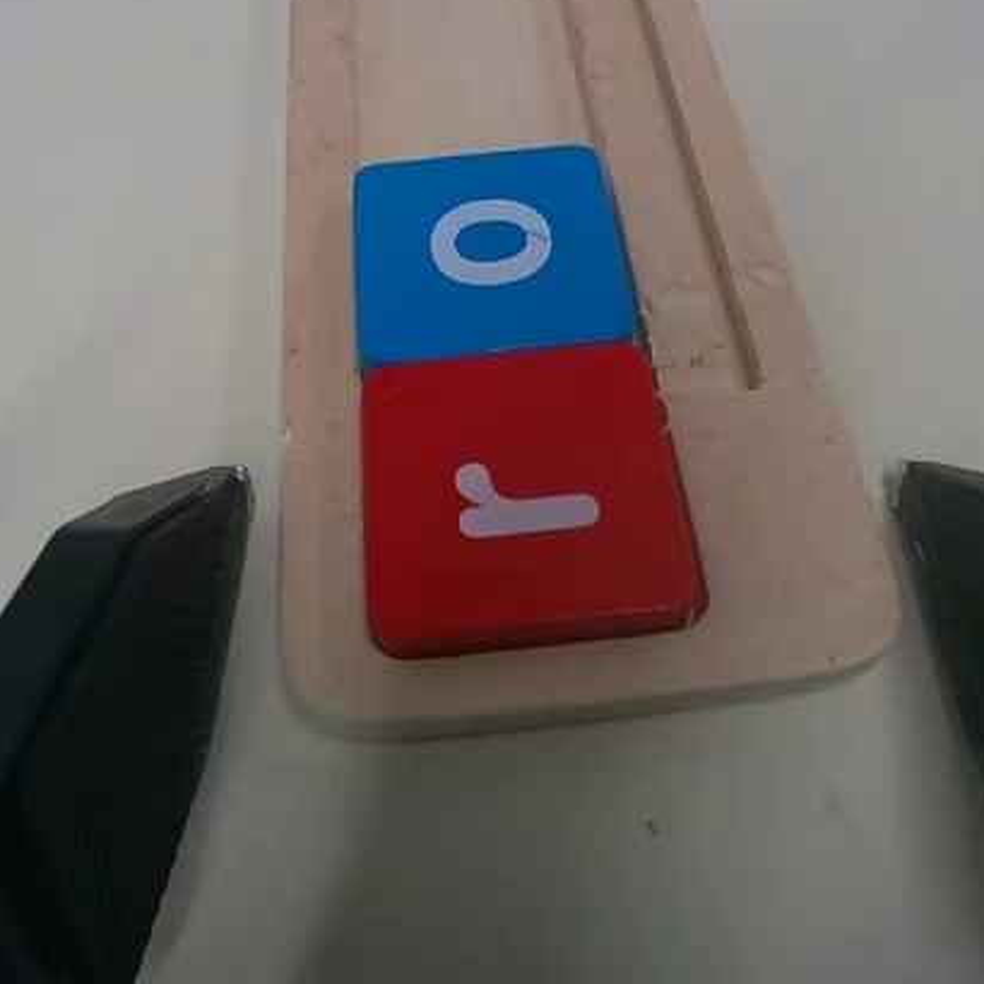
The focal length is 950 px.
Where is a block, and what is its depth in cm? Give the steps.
Position in the image: (528, 525)
Edge pixels: (366, 516), (677, 482)
Span in the image = sqrt((677 - 366)^2 + (516 - 482)^2) = 313 px
Real span ≈ 3.0 cm
Depth = focal length * real span / span in the image = 950 * 3.0 / 313 = 9.1 cm
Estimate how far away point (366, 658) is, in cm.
8.9
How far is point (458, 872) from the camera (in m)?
0.084
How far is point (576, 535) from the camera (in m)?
0.088
